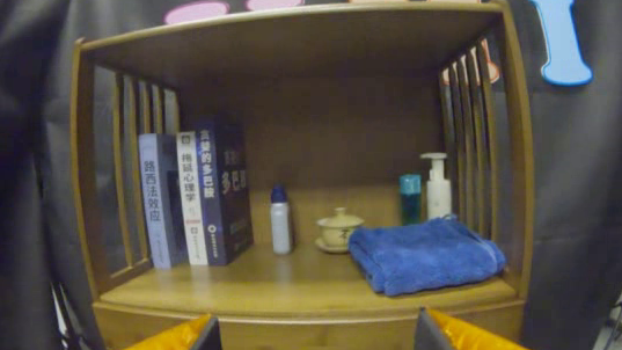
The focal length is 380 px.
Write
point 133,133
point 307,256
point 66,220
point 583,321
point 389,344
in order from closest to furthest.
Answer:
point 389,344, point 133,133, point 307,256, point 66,220, point 583,321

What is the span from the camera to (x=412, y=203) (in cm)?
64.9

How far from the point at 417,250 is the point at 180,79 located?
52.6 centimetres

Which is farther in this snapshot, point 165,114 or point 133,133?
point 165,114

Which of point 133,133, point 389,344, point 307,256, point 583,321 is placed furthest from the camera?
point 583,321

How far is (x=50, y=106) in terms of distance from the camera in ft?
2.268

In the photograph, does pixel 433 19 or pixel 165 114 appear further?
pixel 165 114

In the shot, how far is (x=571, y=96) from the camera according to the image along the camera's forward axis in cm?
72.9

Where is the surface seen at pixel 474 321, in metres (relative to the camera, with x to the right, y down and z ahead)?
(0.182, 0.188, 0.366)

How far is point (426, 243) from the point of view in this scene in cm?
47.6

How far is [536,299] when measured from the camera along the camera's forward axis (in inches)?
30.41

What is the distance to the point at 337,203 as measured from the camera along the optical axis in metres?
0.735

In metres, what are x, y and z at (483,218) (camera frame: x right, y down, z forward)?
(0.253, 0.073, 0.513)

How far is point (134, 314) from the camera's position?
401 millimetres

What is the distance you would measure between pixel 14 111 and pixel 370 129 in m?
0.752

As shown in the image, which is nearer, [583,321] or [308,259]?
[308,259]

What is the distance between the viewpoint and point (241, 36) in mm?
457

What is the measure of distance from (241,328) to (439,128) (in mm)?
553

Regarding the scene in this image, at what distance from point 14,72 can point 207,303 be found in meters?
0.681

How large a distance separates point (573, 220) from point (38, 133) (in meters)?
1.264

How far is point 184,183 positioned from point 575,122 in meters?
0.857

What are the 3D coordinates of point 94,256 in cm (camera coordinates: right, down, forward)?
(-28.4, 12.2, 42.9)

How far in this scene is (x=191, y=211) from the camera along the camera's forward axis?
59.6 centimetres
